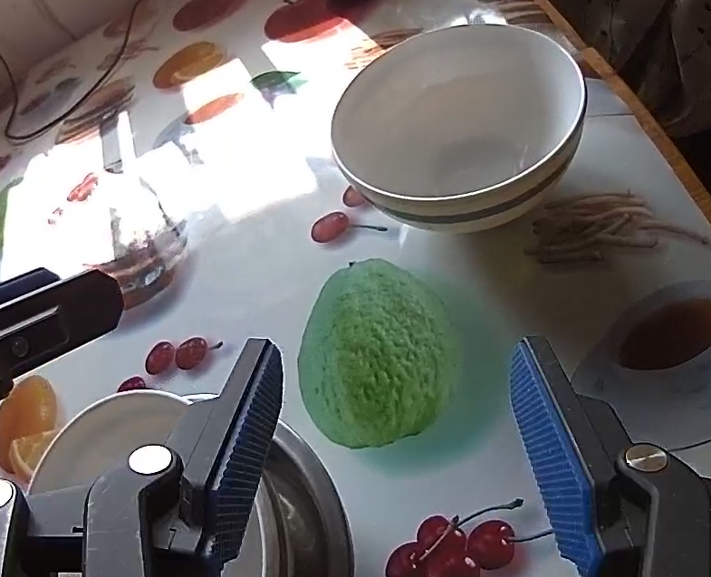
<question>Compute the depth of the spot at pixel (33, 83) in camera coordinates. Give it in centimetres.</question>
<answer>Looks like 58.7 cm.</answer>
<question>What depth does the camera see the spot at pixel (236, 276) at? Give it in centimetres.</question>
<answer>Somewhere near 29.6 cm.</answer>
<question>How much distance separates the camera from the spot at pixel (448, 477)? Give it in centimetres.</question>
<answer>Roughly 20.6 cm from the viewpoint.</answer>
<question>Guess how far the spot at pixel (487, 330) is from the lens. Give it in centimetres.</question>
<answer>About 23.1 cm from the camera.</answer>
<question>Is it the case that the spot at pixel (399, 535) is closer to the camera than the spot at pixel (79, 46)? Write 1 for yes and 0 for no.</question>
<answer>1</answer>
